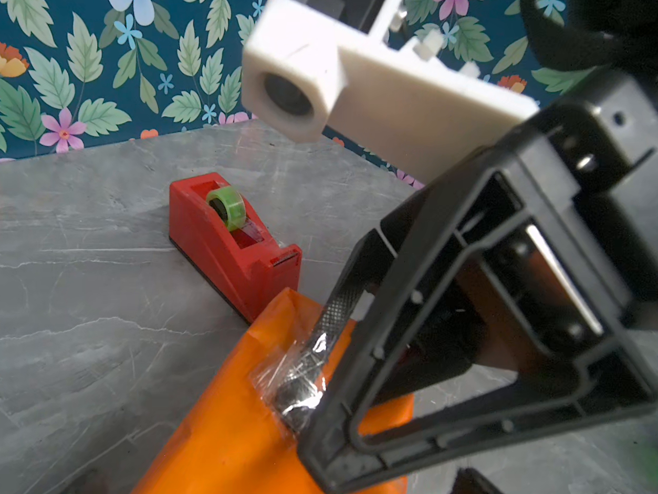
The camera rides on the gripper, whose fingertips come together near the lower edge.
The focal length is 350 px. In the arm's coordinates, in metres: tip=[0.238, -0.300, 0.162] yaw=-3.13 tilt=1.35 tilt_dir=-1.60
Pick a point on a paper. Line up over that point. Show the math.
Paper: at (236, 488)
Where the gripper would land: (287, 484)
Gap right in the image ≈ -0.012 m
Gap up in the image ≈ 0.006 m
Image right, in the arm's axes = (cos(yaw), sin(yaw)) = (cos(-3.13), sin(-3.13)) = (-1.000, -0.012)
Image up, in the arm's axes = (-sin(yaw), cos(yaw)) = (0.012, -1.000)
Move = gap right × image right + gap up × image up = -0.012 × (-1.000, -0.012) + 0.006 × (0.012, -1.000) = (0.012, -0.006) m
New position = tip + move = (0.238, -0.300) + (0.012, -0.006) = (0.250, -0.306) m
Length of the move = √(0.012² + (-0.006)²) = 0.013 m
Lined up before moving (within 0.02 m)? 0.013 < 0.02, so yes
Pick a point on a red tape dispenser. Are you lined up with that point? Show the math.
Red tape dispenser: at (229, 242)
Where the gripper would land: (287, 484)
Gap right in the image ≈ -0.036 m
Gap up in the image ≈ 0.230 m
Image right, in the arm's axes = (cos(yaw), sin(yaw)) = (cos(-3.13), sin(-3.13)) = (-1.000, -0.012)
Image up, in the arm's axes = (-sin(yaw), cos(yaw)) = (0.012, -1.000)
Move = gap right × image right + gap up × image up = -0.036 × (-1.000, -0.012) + 0.230 × (0.012, -1.000) = (0.039, -0.230) m
New position = tip + move = (0.238, -0.300) + (0.039, -0.230) = (0.277, -0.530) m
Length of the move = √(0.039² + (-0.230)²) = 0.233 m
Lined up (within 0.02 m)? 0.233 ≥ 0.02, so no
